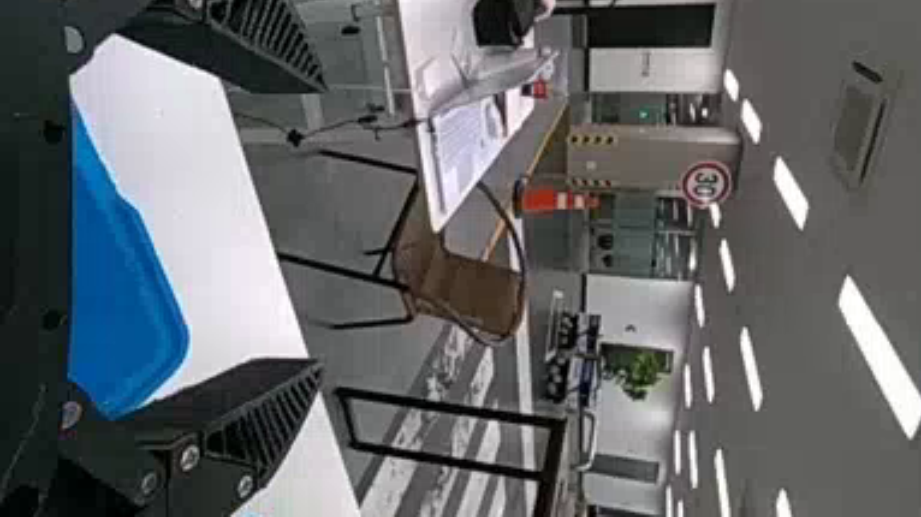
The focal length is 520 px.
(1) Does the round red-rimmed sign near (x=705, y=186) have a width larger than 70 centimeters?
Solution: No.
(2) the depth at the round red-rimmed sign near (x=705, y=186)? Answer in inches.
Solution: That's 193 inches.
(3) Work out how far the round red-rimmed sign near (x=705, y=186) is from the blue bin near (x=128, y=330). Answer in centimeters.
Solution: roughly 503 centimeters
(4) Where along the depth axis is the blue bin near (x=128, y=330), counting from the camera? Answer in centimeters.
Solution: It's 35 centimeters away.
